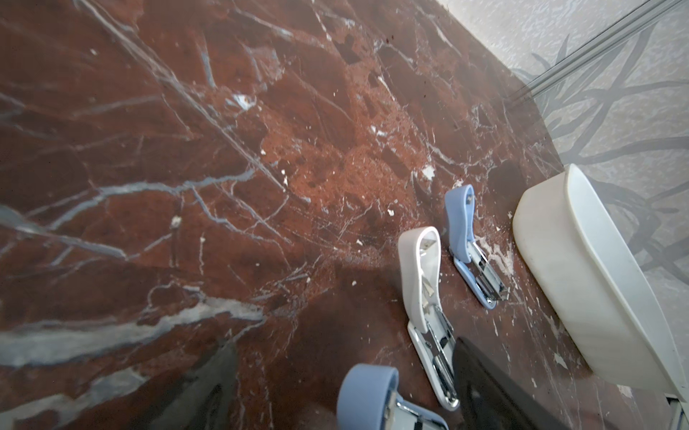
[INFO] approach-axis distance from the jaw tips to the white tray @ (559, 268) (cm): 14.3
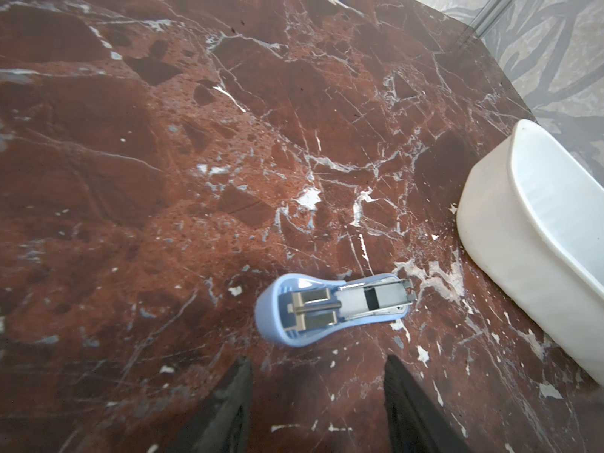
[INFO] approach-axis distance from the jaw tips to the tray @ (525, 251) (cm): 9.6
